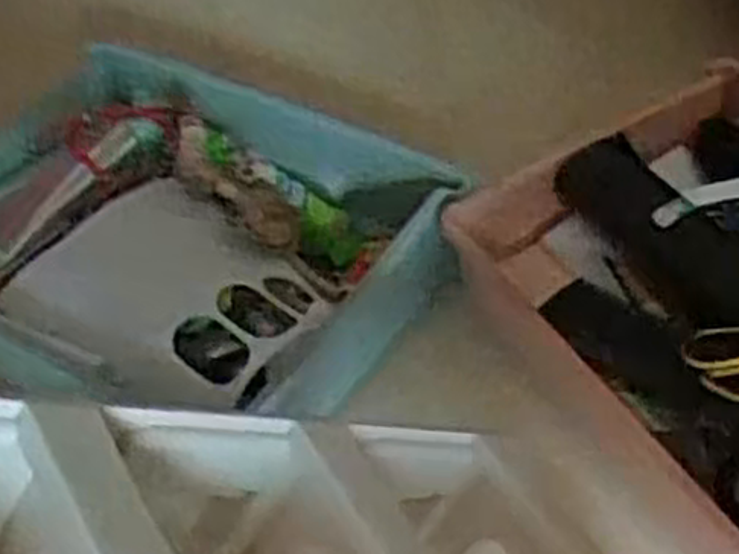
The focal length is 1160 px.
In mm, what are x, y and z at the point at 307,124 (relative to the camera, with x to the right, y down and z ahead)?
(-32, -81, 626)

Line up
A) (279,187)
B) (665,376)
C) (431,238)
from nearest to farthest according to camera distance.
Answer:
(665,376)
(431,238)
(279,187)

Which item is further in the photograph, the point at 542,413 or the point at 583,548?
the point at 542,413

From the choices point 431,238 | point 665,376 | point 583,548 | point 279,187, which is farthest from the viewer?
point 279,187

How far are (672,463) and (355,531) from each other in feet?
0.648

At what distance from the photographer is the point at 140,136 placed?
672 millimetres

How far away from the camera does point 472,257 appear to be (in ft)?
1.835

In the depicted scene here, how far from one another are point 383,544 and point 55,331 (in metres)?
0.324

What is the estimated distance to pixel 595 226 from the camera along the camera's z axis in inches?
22.09

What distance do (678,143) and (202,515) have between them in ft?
1.225

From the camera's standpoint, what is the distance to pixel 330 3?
1.245 metres

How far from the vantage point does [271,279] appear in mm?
590

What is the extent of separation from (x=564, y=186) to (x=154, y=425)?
31.7 centimetres

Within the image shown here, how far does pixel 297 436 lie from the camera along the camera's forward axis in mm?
318

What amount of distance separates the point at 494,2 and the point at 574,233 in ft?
2.419

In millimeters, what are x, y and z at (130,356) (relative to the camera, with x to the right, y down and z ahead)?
(-111, 38, 554)

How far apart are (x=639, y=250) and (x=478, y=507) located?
21.4 centimetres

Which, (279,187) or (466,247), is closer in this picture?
(466,247)

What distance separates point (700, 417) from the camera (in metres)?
0.496

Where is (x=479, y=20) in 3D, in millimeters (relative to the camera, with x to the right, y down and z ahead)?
(124, -286, 1292)

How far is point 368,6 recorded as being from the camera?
126.5cm

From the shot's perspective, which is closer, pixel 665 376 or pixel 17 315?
pixel 665 376

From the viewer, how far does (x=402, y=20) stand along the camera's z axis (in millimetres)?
1306
